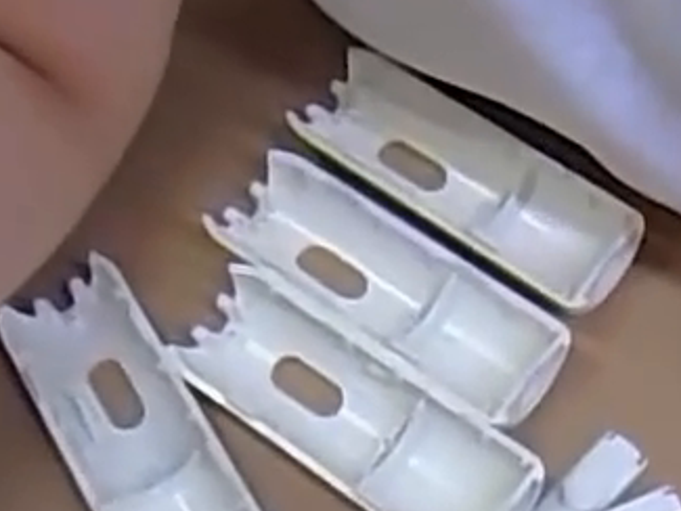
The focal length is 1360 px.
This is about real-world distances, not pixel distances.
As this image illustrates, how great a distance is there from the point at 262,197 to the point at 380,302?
0.04 meters

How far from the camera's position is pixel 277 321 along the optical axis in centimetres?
35.5

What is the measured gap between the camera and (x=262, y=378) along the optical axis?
356 millimetres

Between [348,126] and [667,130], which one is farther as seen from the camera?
[348,126]

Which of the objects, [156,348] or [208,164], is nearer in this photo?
[156,348]

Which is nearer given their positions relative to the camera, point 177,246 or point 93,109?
point 93,109

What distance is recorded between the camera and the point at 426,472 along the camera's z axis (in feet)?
1.09

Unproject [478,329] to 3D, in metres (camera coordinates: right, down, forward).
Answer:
(0.035, 0.019, 0.347)

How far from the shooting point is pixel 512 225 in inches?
14.21

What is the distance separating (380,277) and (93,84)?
86mm

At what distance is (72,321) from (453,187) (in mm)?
107

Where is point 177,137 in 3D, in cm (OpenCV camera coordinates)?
(-4.5, -3.3, 38.5)

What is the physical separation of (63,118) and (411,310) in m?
0.10

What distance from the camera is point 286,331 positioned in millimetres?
354

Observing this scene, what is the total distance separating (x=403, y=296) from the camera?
35.5cm

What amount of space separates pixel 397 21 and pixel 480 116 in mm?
45

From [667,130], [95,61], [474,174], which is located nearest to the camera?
[667,130]

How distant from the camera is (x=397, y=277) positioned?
0.36 m

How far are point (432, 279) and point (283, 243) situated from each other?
43mm

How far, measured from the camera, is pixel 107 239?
1.215ft

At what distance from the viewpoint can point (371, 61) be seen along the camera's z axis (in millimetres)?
380

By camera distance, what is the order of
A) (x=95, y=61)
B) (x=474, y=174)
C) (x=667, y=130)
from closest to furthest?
1. (x=667, y=130)
2. (x=95, y=61)
3. (x=474, y=174)

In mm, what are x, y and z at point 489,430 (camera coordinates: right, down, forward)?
(35, 42, 321)
